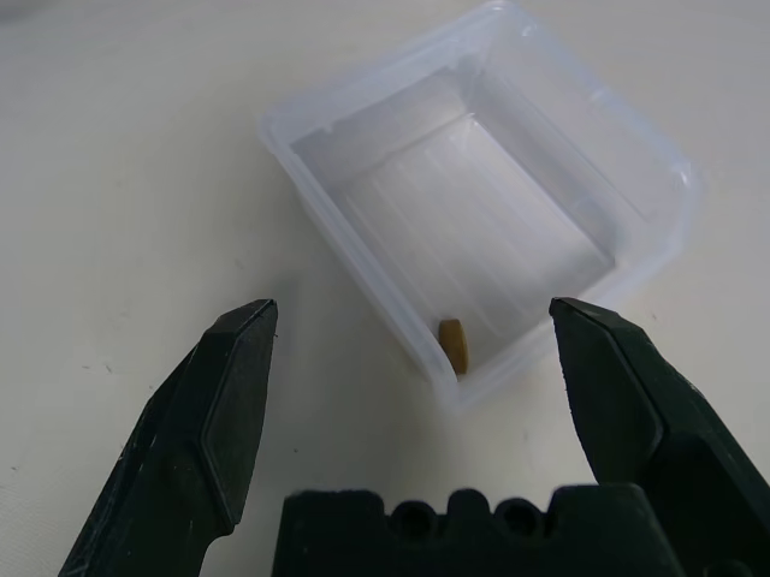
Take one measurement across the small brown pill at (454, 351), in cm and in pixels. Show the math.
Real size ~ 2.0 cm
Opposite edges: (448, 319), (459, 375)
Size in pixels = sqrt((459 - 448)**2 + (375 - 319)**2) = 57 px
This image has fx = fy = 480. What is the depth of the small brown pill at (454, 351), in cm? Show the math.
Depth = focal length * real size / size in pixels = 480 * 2.0 / 57 = 16.8 cm
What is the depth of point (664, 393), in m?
0.082
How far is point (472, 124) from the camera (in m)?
0.214
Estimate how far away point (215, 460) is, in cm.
7.9
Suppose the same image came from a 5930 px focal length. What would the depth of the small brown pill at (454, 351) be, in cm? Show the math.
Depth = focal length * real size / size in pixels = 5930 * 2.0 / 57 = 208.1 cm
